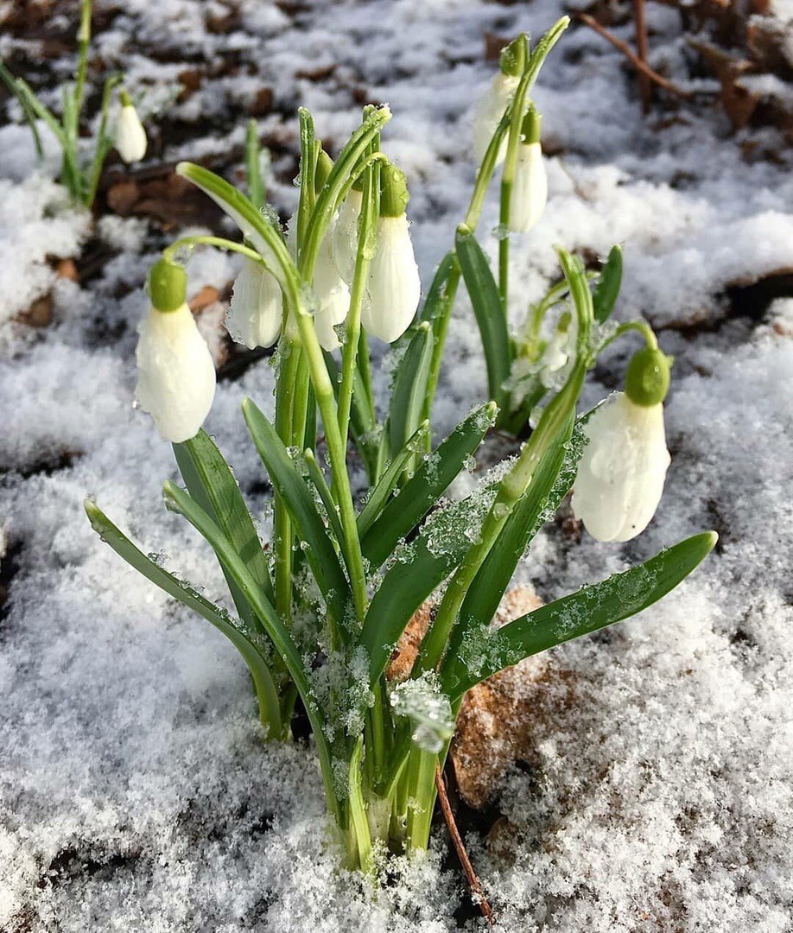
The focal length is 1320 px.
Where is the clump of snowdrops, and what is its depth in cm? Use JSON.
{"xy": [406, 515], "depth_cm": 21.3}
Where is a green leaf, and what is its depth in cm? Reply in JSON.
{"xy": [258, 607], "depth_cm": 20.7}
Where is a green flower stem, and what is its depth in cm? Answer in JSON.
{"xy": [514, 477], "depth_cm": 18.2}
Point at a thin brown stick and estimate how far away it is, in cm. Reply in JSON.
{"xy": [461, 849], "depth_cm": 22.6}
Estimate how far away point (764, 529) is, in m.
0.275
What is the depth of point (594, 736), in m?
0.242
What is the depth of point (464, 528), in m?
0.197
